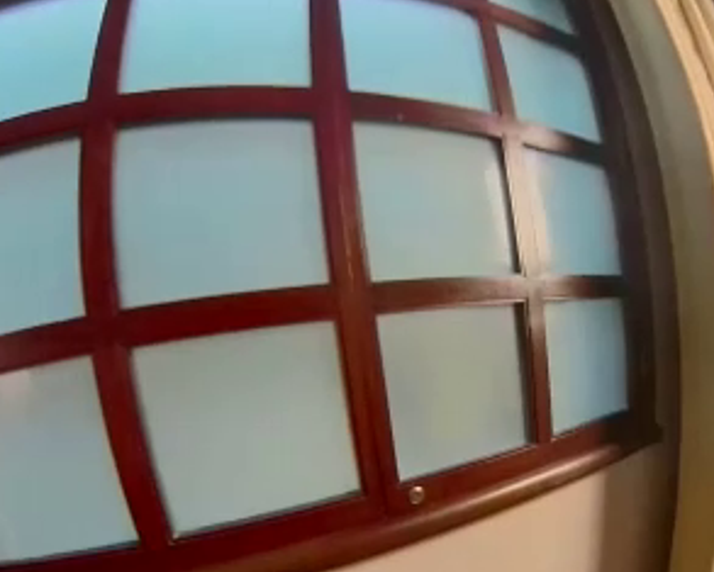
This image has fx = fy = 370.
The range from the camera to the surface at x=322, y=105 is 49 centimeters.
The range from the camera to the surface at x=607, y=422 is 54 centimeters.
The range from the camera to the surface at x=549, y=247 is 57 centimeters.
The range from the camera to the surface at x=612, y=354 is 58 centimeters.
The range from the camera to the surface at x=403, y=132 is 52 centimeters.
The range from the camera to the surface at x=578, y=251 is 58 centimeters.
